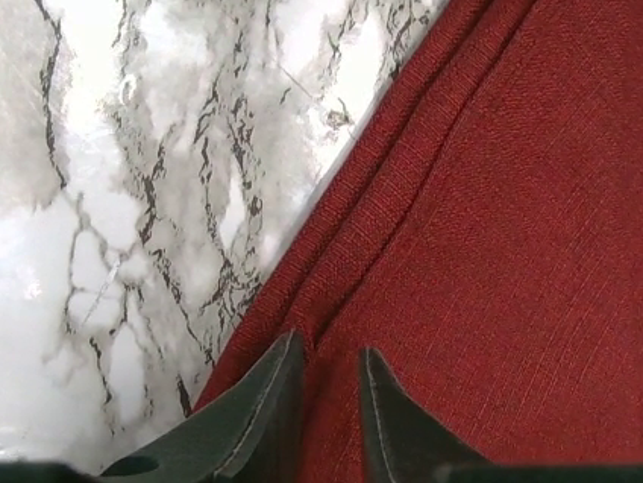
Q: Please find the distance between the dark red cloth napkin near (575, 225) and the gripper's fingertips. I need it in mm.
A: ~96 mm
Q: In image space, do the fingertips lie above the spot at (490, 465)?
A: yes
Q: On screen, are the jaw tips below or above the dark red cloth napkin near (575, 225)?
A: below
